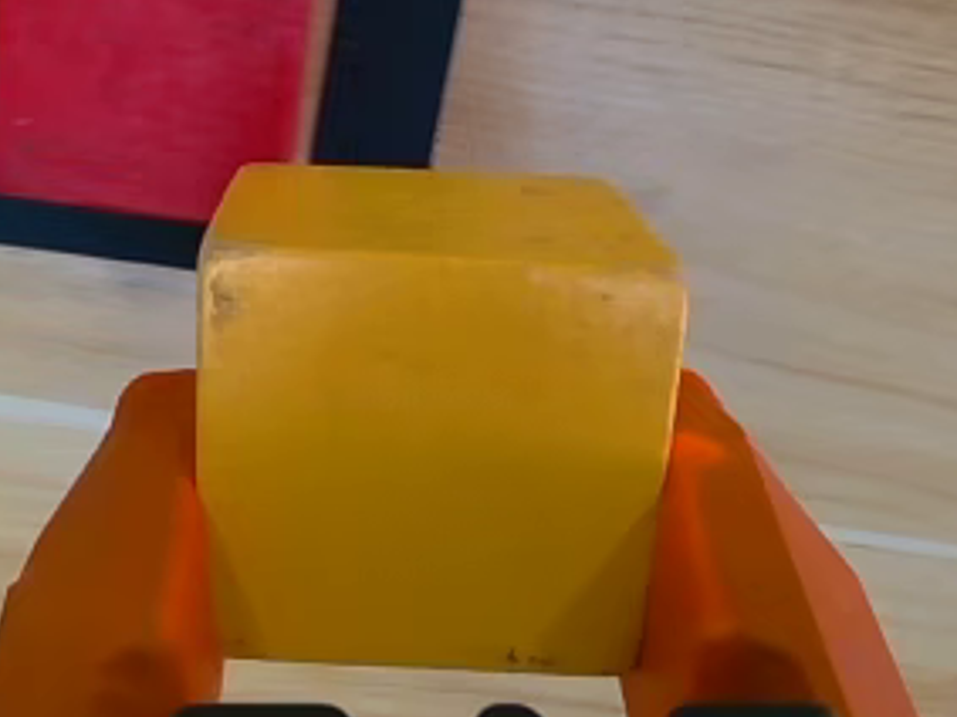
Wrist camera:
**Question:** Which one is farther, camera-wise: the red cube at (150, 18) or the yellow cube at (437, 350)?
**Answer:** red cube

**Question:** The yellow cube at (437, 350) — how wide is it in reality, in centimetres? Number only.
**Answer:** 4.2

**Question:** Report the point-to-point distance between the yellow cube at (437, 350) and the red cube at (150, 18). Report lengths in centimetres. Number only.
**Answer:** 9.0

